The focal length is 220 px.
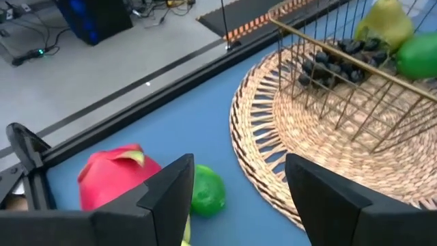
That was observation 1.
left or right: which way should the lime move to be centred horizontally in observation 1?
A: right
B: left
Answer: B
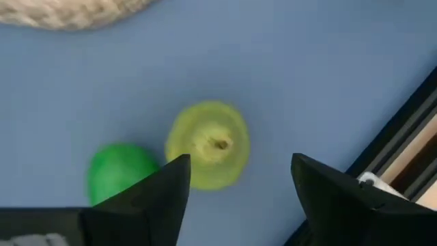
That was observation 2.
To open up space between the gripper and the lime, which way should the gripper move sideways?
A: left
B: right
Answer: B
